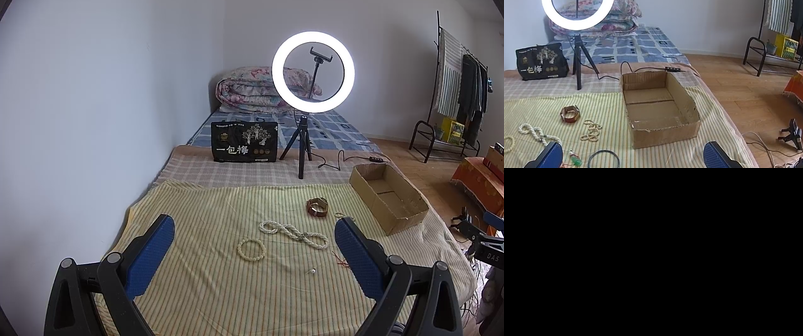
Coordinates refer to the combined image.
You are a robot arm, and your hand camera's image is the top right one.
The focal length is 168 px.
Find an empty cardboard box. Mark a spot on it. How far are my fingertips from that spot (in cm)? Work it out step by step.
Where the fingertips would meet: pixel (634, 140), depth ≈ 12.9 cm
Empty cardboard box: pixel (661, 109), depth ≈ 47.9 cm
Ahead = object depth − fingertip depth = 47.9 − 12.9 = 35.0 cm
Right of the fingertips ≈ 8.1 cm
Down from the fingertips ≈ 0.8 cm
Distance = √(ahead² + right² + down²) = √(35.0² + 8.1² + 0.8²) = 35.9 cm
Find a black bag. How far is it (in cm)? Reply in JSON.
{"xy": [541, 65], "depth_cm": 62.7}
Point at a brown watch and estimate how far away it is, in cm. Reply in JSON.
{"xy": [570, 115], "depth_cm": 46.6}
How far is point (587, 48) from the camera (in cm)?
102.5
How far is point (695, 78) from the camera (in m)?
0.634
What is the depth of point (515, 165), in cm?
30.3
